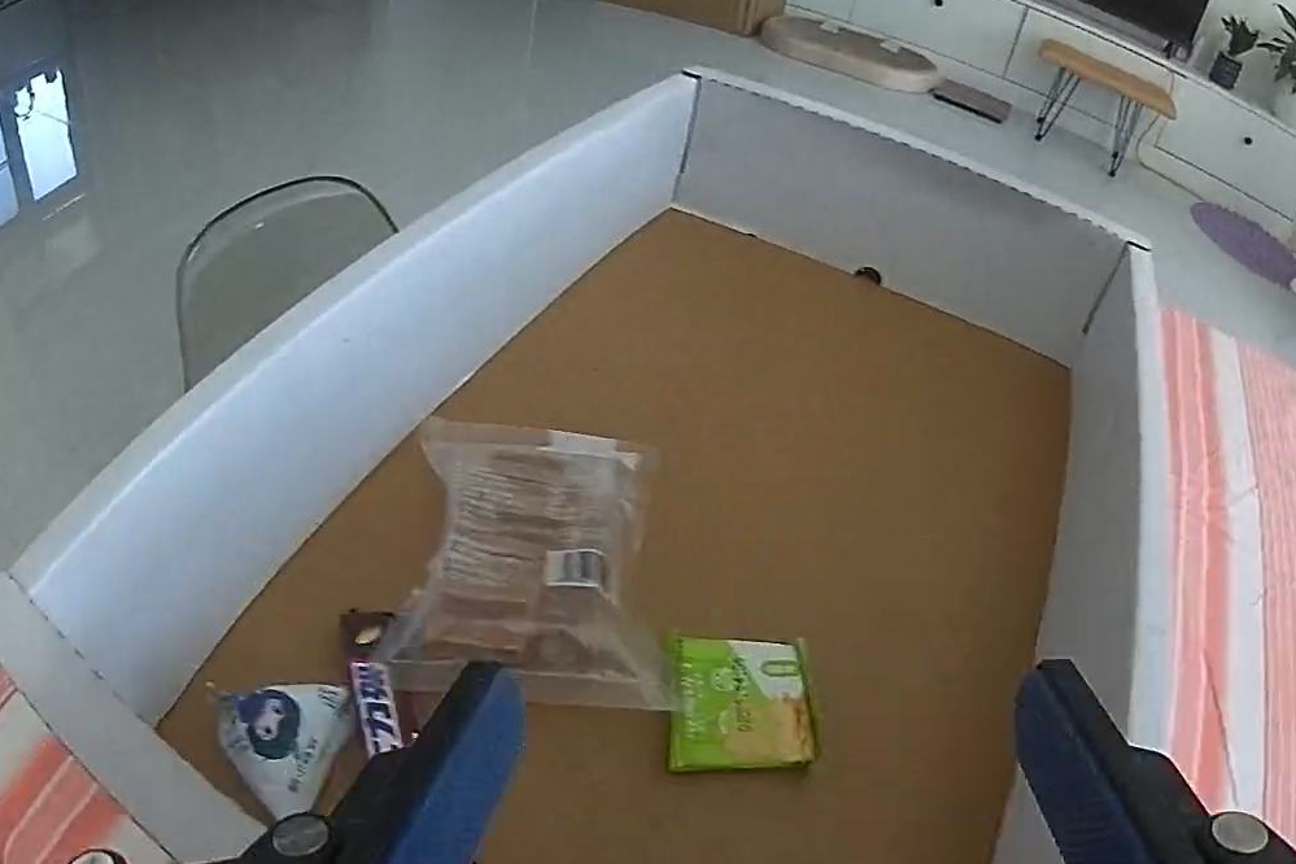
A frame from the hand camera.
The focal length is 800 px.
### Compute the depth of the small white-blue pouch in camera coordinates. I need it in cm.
19.8cm

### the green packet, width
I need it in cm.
4.8cm

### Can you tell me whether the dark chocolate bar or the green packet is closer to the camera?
the dark chocolate bar

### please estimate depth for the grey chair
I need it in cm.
59.5cm

